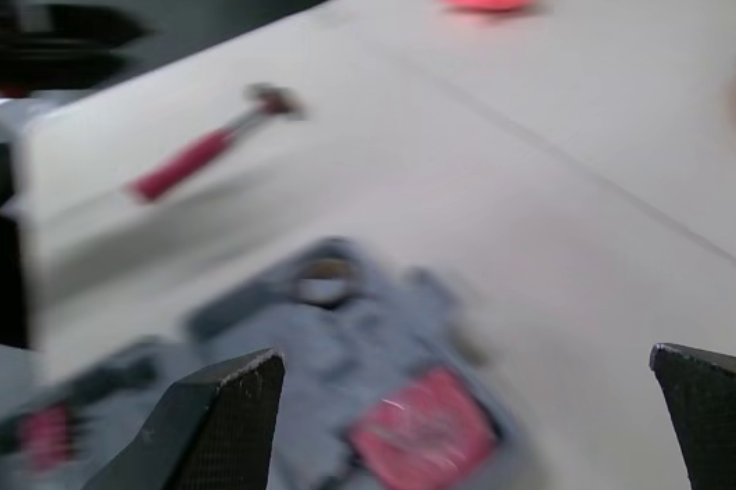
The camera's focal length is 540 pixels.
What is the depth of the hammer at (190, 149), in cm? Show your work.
Actual size ≈ 17.9 cm
Edge pixels: (130, 185), (289, 92)
Size in pixels = sqrt((289 - 130)^2 + (185 - 92)^2) = 184 px
Depth = focal length * actual size / size in pixels = 540 * 17.9 / 184 = 52.5 cm
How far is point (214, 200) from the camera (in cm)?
45.5
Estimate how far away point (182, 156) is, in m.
0.489
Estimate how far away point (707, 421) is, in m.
0.085
